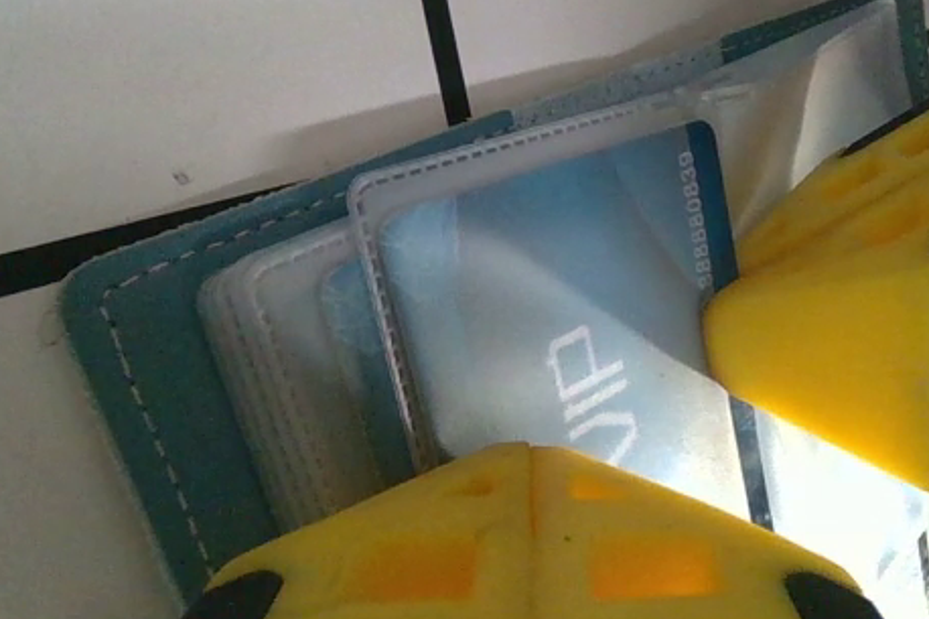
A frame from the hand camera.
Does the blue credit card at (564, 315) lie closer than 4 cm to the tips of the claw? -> yep
